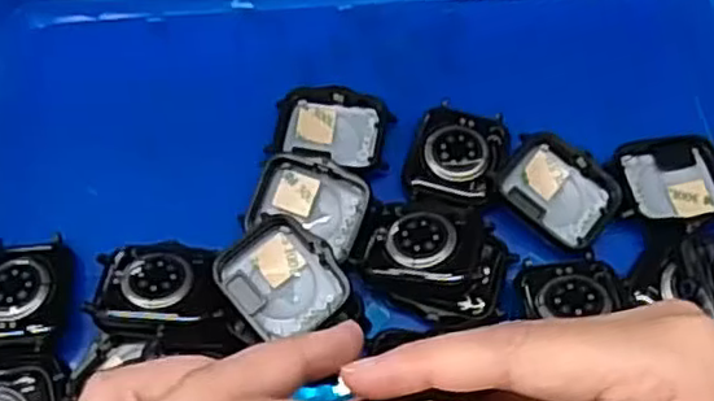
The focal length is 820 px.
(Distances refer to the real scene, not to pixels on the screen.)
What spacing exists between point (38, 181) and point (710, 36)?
0.278 meters

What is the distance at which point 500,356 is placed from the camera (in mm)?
195

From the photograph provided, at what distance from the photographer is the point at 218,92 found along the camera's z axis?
35.1 cm

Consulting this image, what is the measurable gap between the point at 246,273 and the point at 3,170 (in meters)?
0.109

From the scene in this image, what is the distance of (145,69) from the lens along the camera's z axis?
35.3 centimetres

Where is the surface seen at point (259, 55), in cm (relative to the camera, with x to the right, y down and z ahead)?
(-4.3, -6.4, 35.7)

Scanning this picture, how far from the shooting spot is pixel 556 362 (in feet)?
0.634

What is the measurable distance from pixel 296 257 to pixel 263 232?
0.014 meters

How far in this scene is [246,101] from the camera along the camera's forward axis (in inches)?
13.72

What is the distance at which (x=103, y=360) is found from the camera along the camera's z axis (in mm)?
278

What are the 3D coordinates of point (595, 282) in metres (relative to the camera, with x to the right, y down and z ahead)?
(0.082, 0.028, 0.285)

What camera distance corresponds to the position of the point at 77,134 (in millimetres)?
332

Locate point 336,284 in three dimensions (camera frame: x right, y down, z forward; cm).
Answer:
(-0.8, 3.0, 28.8)

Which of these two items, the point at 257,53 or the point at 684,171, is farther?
the point at 257,53

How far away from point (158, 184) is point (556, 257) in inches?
6.22

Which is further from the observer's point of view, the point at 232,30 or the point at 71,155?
the point at 232,30

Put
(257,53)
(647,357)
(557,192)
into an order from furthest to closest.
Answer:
(257,53) → (557,192) → (647,357)

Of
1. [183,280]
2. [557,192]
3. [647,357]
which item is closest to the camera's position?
[647,357]

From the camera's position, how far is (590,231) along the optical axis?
30.8 cm

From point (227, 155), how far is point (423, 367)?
0.564ft

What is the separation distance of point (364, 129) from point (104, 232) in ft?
0.358

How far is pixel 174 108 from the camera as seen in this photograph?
1.136ft

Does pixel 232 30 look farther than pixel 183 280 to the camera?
Yes
